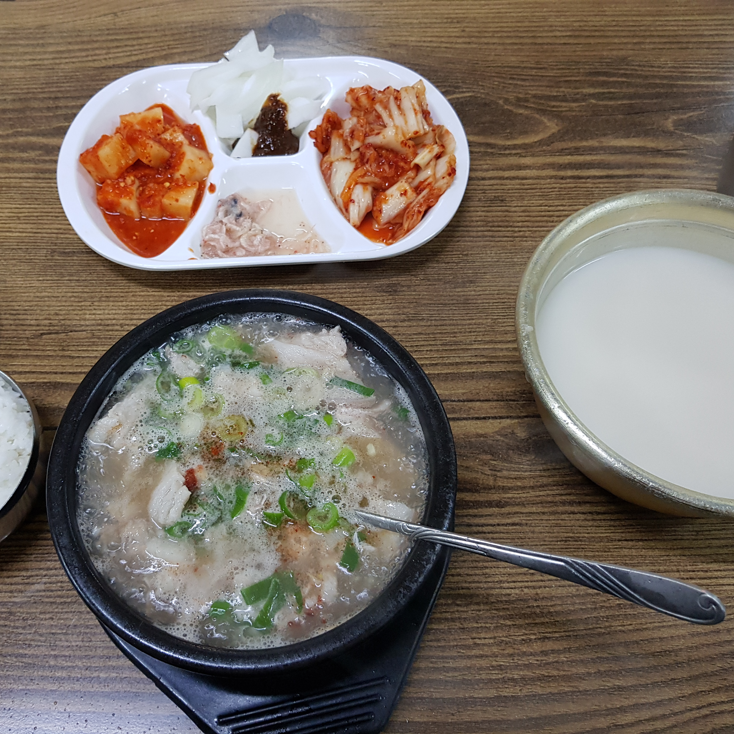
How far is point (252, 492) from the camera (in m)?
0.295
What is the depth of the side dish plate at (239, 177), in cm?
46.9
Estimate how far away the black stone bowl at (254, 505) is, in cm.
33.4
